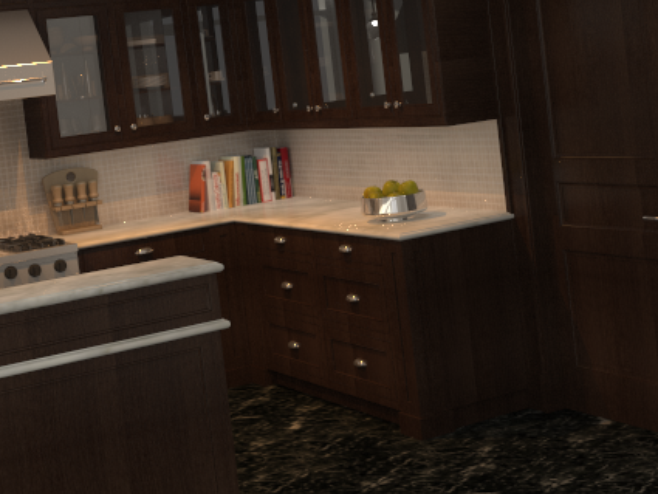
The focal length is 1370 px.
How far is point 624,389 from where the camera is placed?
19.3 ft

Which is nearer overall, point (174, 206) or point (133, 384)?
point (133, 384)

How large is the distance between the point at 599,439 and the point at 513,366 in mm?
651

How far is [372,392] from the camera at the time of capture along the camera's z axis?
21.0 ft

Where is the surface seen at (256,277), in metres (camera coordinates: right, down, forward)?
(-0.38, 0.16, 7.31)

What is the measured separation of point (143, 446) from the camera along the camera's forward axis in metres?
4.34

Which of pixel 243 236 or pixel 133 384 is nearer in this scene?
pixel 133 384

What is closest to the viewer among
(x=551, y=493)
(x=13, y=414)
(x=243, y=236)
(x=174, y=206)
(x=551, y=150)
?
(x=13, y=414)

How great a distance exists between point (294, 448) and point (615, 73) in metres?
2.16

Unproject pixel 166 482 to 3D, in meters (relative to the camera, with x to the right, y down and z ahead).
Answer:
(-0.51, 0.73, 4.39)

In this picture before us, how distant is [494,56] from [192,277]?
2310 mm

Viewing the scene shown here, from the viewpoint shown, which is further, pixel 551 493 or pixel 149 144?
pixel 149 144

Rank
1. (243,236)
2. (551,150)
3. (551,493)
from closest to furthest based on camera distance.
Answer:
(551,493), (551,150), (243,236)

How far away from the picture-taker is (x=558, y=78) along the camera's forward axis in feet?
19.4

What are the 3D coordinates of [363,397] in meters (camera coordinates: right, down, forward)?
(0.16, 0.70, 6.50)

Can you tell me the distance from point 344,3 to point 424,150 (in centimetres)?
83

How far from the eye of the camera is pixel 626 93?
219 inches

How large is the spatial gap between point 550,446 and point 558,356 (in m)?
0.61

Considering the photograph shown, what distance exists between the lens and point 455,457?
575 centimetres

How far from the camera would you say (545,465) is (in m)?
5.51

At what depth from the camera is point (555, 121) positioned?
236 inches

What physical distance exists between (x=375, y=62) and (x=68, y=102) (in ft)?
5.83

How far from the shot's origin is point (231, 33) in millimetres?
7667
